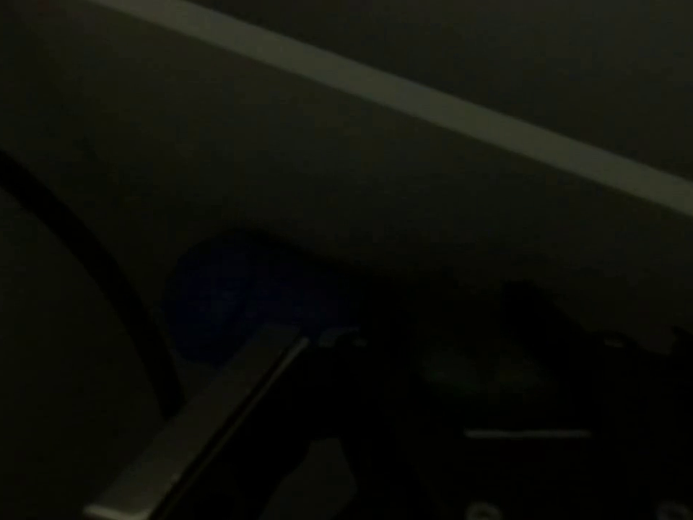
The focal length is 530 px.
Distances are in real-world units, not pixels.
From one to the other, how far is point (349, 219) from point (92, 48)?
0.281 feet

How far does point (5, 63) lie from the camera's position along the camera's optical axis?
0.142 metres

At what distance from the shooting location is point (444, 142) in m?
0.120

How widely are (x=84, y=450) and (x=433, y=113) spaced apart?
0.268m

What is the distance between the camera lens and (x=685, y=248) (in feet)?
0.385

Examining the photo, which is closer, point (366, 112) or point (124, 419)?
point (366, 112)

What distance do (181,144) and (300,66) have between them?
6.6cm

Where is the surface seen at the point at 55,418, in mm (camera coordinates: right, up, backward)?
(-133, -72, -245)

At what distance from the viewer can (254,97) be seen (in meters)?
0.133

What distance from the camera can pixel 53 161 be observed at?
6.91 inches

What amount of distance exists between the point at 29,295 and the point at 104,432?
0.450 feet

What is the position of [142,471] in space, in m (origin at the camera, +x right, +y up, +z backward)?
(-0.032, -0.033, -0.084)

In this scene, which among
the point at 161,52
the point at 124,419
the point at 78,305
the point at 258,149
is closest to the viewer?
the point at 161,52

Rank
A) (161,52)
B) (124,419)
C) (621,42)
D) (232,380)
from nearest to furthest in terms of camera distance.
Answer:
(232,380), (161,52), (621,42), (124,419)

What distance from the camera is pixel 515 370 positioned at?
146 millimetres

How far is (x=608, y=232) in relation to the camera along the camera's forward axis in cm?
12.4

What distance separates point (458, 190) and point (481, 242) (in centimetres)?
2.4

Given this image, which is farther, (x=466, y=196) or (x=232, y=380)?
(x=466, y=196)

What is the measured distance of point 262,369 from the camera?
0.365 feet

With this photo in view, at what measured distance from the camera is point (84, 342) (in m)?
0.244

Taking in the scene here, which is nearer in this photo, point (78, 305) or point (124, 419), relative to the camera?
point (78, 305)

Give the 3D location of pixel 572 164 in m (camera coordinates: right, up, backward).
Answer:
(0.049, 0.021, -0.113)

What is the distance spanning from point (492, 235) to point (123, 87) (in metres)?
0.112
